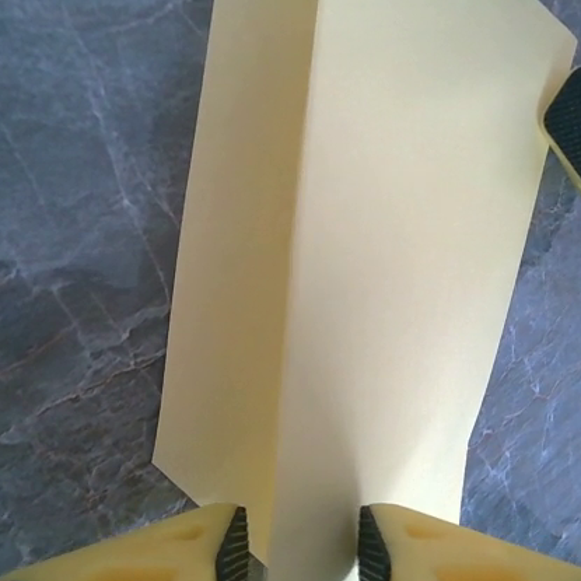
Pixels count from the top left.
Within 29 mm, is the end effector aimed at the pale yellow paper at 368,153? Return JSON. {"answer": false}
